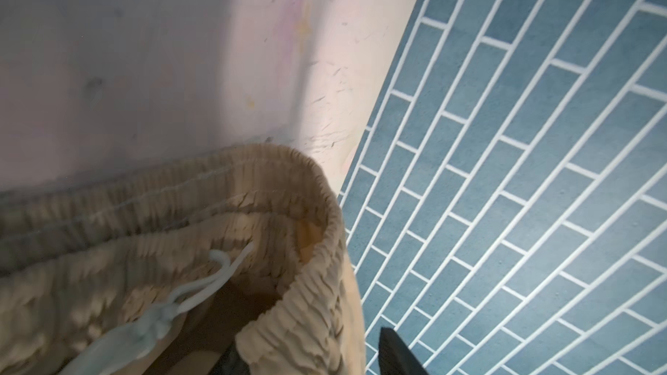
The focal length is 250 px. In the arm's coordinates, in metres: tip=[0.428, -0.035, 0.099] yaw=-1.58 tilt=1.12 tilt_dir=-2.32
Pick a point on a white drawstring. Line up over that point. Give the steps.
White drawstring: at (94, 362)
Where the gripper would land: (172, 229)
Error right in the image ≈ -0.046 m
Error up in the image ≈ 0.007 m (measured in the arm's xy plane; from this camera angle, the point appears below the landing spot)
Image right, in the arm's axes = (cos(yaw), sin(yaw)) = (cos(-1.58), sin(-1.58)) = (-0.009, -1.000)
Image up, in the arm's axes = (-sin(yaw), cos(yaw)) = (1.000, -0.009)
Move = error right × image right + error up × image up = -0.046 × (-0.009, -1.000) + 0.007 × (1.000, -0.009) = (0.007, 0.046) m
New position = tip + move = (0.428, -0.035) + (0.007, 0.046) = (0.435, 0.011) m
Length of the move = √(0.007² + 0.046²) = 0.047 m
Lined up before moving (within 0.02 m)? 0.047 ≥ 0.02, so no
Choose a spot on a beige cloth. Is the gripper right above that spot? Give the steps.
Beige cloth: at (79, 256)
Where the gripper would land: (172, 229)
Error right in the image ≈ -0.022 m
Error up in the image ≈ 0.024 m (measured in the arm's xy plane; from this camera angle, the point appears below the landing spot)
Image right, in the arm's axes = (cos(yaw), sin(yaw)) = (cos(-1.58), sin(-1.58)) = (-0.009, -1.000)
Image up, in the arm's axes = (-sin(yaw), cos(yaw)) = (1.000, -0.009)
Move = error right × image right + error up × image up = -0.022 × (-0.009, -1.000) + 0.024 × (1.000, -0.009) = (0.024, 0.022) m
New position = tip + move = (0.428, -0.035) + (0.024, 0.022) = (0.452, -0.013) m
Length of the move = √(0.024² + 0.022²) = 0.033 m
Lined up (within 0.02 m)? 0.033 ≥ 0.02, so no
